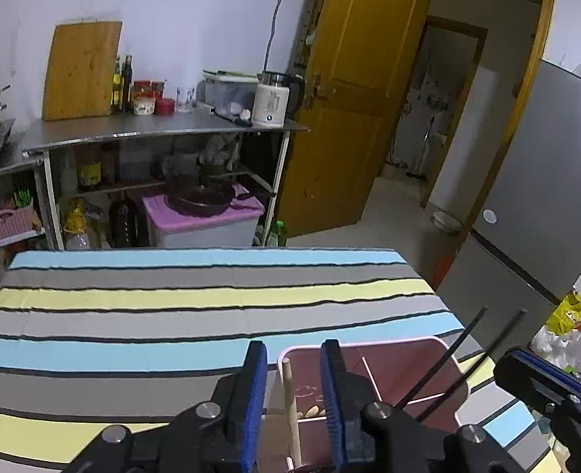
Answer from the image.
Now determine: the spot at pixel (348, 111) or the spot at pixel (295, 333), which is farther from the camera? the spot at pixel (348, 111)
What distance separates the spot at pixel (55, 263) from the camera? 0.400 m
I wonder if the spot at pixel (391, 422) is further away from the camera than the spot at pixel (111, 269). Write 1 for yes and 0 for no. 0
